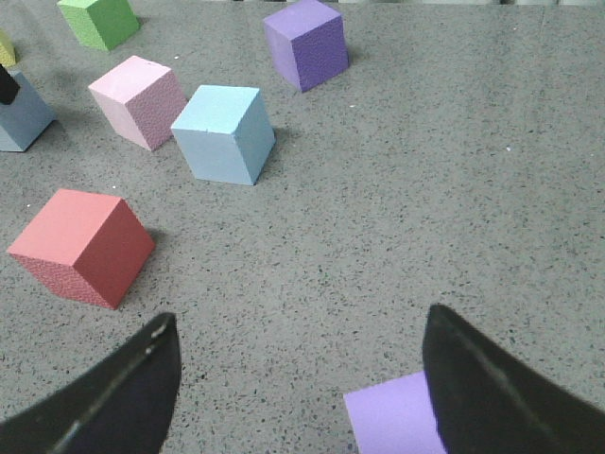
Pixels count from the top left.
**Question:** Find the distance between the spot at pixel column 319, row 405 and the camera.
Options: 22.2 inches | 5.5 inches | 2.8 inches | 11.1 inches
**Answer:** 11.1 inches

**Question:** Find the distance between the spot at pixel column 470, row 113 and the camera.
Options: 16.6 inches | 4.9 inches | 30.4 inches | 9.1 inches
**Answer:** 16.6 inches

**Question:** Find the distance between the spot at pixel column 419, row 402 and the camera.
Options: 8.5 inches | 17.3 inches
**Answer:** 8.5 inches

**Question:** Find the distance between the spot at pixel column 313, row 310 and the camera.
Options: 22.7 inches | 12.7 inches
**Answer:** 12.7 inches

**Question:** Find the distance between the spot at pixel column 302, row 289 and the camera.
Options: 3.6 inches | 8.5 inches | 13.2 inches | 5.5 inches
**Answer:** 13.2 inches

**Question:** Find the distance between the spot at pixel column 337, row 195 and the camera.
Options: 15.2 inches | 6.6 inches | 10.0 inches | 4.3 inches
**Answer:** 15.2 inches

